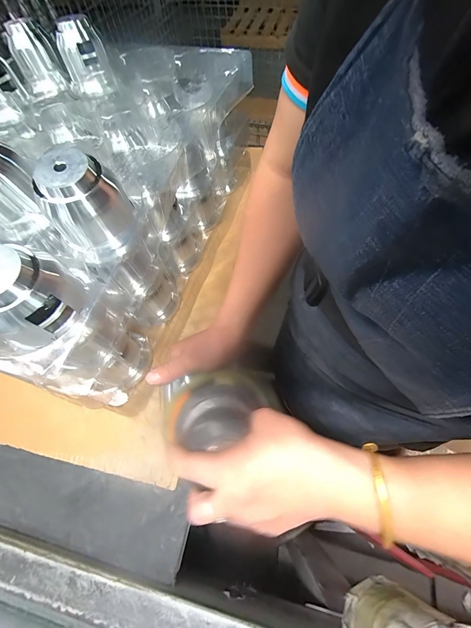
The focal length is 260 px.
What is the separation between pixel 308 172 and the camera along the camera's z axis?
17.0cm

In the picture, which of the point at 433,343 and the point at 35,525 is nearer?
the point at 433,343

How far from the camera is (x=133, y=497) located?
32.7 cm

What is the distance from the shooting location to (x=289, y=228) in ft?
0.929

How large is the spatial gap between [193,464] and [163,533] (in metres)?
0.195

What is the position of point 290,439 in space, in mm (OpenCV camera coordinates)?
(42, 96, 201)

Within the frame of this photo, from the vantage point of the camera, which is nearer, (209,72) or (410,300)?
(410,300)

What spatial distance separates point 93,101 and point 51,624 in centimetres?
75.2

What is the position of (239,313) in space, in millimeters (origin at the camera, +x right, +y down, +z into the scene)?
(5, 0, 296)

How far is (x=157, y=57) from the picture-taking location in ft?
1.610

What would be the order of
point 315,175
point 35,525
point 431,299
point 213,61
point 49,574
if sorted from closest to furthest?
1. point 431,299
2. point 315,175
3. point 49,574
4. point 35,525
5. point 213,61

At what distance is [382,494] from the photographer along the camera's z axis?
0.551 ft

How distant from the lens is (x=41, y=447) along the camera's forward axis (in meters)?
0.361

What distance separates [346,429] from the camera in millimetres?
434

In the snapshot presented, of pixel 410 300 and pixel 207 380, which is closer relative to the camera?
pixel 410 300

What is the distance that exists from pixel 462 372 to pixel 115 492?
382mm

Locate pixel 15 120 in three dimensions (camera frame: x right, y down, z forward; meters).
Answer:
(-0.391, -0.345, 0.468)

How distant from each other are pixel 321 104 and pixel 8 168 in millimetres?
303

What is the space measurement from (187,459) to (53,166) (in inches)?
10.36

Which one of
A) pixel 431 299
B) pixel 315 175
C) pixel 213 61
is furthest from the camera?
pixel 213 61

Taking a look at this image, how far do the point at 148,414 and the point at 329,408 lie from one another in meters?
0.288

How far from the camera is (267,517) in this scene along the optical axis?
18.9 cm

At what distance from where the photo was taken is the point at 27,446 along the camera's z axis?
1.190 ft
